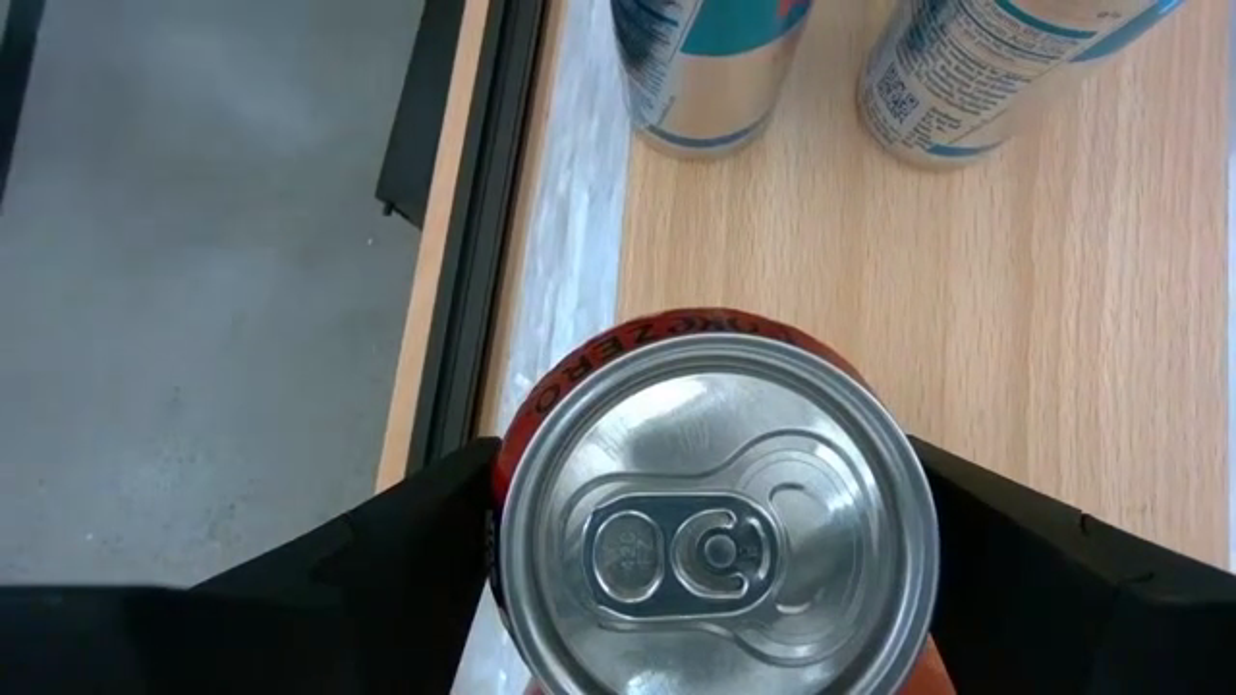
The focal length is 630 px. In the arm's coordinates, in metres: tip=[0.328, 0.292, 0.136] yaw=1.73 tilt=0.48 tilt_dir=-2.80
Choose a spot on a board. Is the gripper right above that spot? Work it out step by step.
Board: pixel (968, 290)
Spot straight below the gripper: (681, 462)
Error right in the picture ≈ 0.093 m
Error up in the picture ≈ 0.050 m
Picture right, in the arm's axes = (cos(yaw), sin(yaw)) = (cos(1.73), sin(1.73)) = (-0.159, 0.987)
Picture up, in the arm's axes = (-sin(yaw), cos(yaw)) = (-0.987, -0.159)
Move = error right × picture right + error up × picture up = 0.093 × (-0.159, 0.987) + 0.050 × (-0.987, -0.159) = (-0.064, 0.084) m
Goal = tip + move = (0.328, 0.292) + (-0.064, 0.084) = (0.264, 0.376) m
Length of the move = √((-0.064)² + 0.084²) = 0.106 m
Lined up (within 0.02 m)? 0.106 ≥ 0.02, so no
